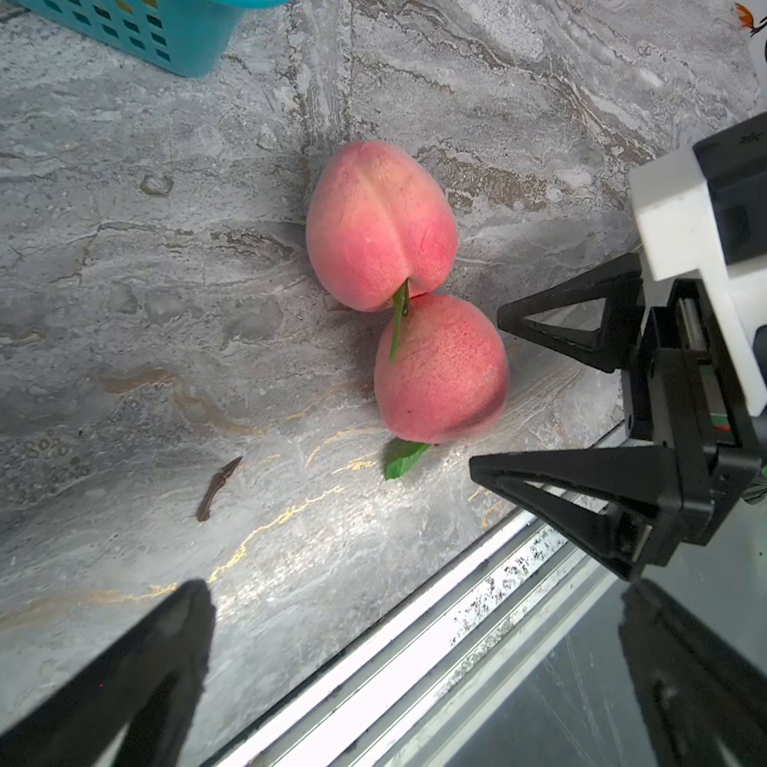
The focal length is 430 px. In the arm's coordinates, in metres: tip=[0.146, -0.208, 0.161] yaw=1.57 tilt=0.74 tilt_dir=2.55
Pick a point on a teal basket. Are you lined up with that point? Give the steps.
Teal basket: pixel (176, 33)
Going straight down, the gripper lands at: (291, 498)
Error right in the picture ~ -0.063 m
Error up in the picture ~ 0.195 m
Picture right, in the arm's axes = (cos(yaw), sin(yaw)) = (cos(1.57), sin(1.57)) = (0.001, 1.000)
Picture up, in the arm's axes = (-sin(yaw), cos(yaw)) = (-1.000, 0.001)
Move = error right * picture right + error up * picture up = -0.063 * (0.001, 1.000) + 0.195 * (-1.000, 0.001) = (-0.195, -0.063) m
New position = tip + move = (0.146, -0.208) + (-0.195, -0.063) = (-0.049, -0.271) m
Length of the move = sqrt((-0.195)**2 + (-0.063)**2) = 0.205 m
Lined up (within 0.02 m)? 0.205 >= 0.02, so no
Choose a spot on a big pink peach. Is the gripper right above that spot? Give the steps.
Big pink peach: pixel (381, 225)
Going straight down, the gripper lands at: (291, 498)
Error right in the picture ~ 0.021 m
Error up in the picture ~ 0.118 m
Picture right, in the arm's axes = (cos(yaw), sin(yaw)) = (cos(1.57), sin(1.57)) = (0.001, 1.000)
Picture up, in the arm's axes = (-sin(yaw), cos(yaw)) = (-1.000, 0.001)
Move = error right * picture right + error up * picture up = 0.021 * (0.001, 1.000) + 0.118 * (-1.000, 0.001) = (-0.118, 0.021) m
New position = tip + move = (0.146, -0.208) + (-0.118, 0.021) = (0.028, -0.187) m
Length of the move = sqrt((-0.118)**2 + 0.021**2) = 0.120 m
Lined up (within 0.02 m)? 0.120 >= 0.02, so no
